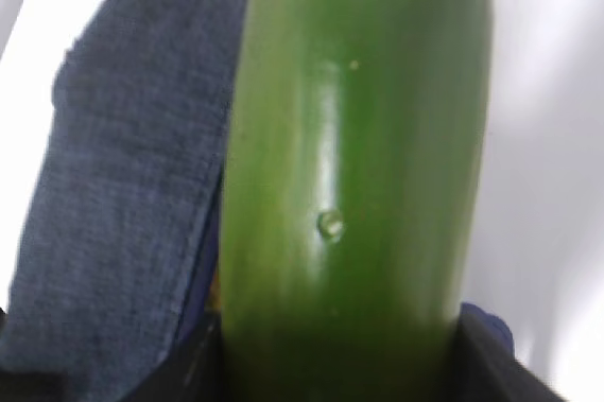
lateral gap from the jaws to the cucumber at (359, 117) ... 3 mm right
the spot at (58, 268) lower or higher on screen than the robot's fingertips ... higher
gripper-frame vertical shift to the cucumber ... 56 mm up
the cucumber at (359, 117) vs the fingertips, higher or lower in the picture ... higher
